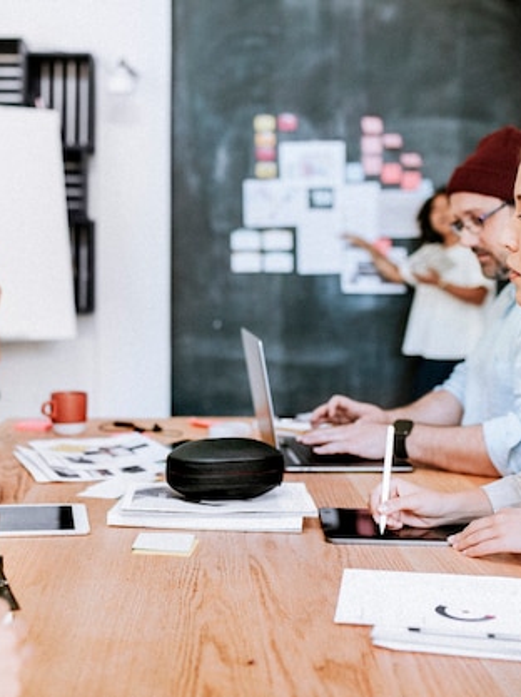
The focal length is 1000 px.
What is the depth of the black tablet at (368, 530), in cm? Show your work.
Edge pixels: (318, 521), (467, 525)
Actual size ~ 21.8 cm
Size in pixels = sqrt((467 - 318)**2 + (525 - 521)**2) = 149 px
Depth = focal length * actual size / size in pixels = 1000 * 21.8 / 149 = 146.3 cm
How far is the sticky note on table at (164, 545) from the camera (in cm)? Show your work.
Edge pixels: (133, 541), (196, 545)
Actual size ~ 8.8 cm
Size in pixels = sqrt((196 - 133)**2 + (545 - 541)**2) = 63 px
Depth = focal length * actual size / size in pixels = 1000 * 8.8 / 63 = 139.7 cm
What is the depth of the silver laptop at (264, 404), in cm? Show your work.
Edge pixels: (247, 374), (412, 469)
Actual size ~ 39.2 cm
Size in pixels = sqrt((412 - 247)**2 + (469 - 374)**2) = 190 px
Depth = focal length * actual size / size in pixels = 1000 * 39.2 / 190 = 206.3 cm
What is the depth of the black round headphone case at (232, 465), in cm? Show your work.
Edge pixels: (165, 470), (284, 467)
Actual size ~ 18.9 cm
Size in pixels = sqrt((284 - 165)**2 + (470 - 467)**2) = 119 px
Depth = focal length * actual size / size in pixels = 1000 * 18.9 / 119 = 158.8 cm
